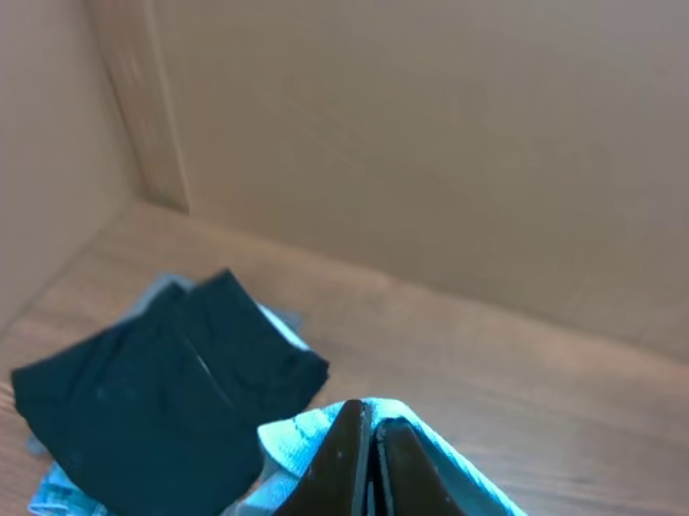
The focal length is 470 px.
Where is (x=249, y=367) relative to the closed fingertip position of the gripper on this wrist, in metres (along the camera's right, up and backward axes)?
(-0.119, -0.097, -0.470)

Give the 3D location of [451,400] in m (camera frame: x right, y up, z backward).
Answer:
(0.157, -0.209, -0.674)

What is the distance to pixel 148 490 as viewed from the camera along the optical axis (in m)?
0.48

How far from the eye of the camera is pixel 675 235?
0.60 metres

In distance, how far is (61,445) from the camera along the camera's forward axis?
50.7 centimetres

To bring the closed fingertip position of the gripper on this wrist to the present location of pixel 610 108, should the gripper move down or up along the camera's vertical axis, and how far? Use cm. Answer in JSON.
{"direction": "up", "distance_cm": 20.6}

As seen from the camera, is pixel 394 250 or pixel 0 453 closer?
pixel 0 453

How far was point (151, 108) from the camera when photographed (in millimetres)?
722

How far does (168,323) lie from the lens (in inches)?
23.37

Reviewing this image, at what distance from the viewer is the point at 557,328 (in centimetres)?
77.5

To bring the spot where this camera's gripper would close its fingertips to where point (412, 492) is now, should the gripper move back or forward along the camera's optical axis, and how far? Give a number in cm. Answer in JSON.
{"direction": "back", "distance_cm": 3.6}

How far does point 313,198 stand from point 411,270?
20.7 centimetres

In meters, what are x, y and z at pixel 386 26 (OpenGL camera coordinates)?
(0.048, 0.263, -0.525)

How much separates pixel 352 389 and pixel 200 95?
472 millimetres

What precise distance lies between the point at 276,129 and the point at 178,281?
10.05 inches

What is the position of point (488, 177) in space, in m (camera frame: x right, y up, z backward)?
(0.197, 0.110, -0.624)

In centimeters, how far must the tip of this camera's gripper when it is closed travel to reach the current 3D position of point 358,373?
61.3

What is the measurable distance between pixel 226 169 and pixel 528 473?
636mm

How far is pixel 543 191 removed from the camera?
61.5cm

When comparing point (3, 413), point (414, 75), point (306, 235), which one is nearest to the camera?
point (414, 75)

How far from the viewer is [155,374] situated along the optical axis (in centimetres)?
55.6

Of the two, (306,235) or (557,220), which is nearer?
(557,220)

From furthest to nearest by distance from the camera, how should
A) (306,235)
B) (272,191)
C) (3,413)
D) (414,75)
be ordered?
1. (306,235)
2. (272,191)
3. (3,413)
4. (414,75)

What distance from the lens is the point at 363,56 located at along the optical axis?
0.56 meters

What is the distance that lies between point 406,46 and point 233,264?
17.97 inches

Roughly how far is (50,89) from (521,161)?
62.5 cm
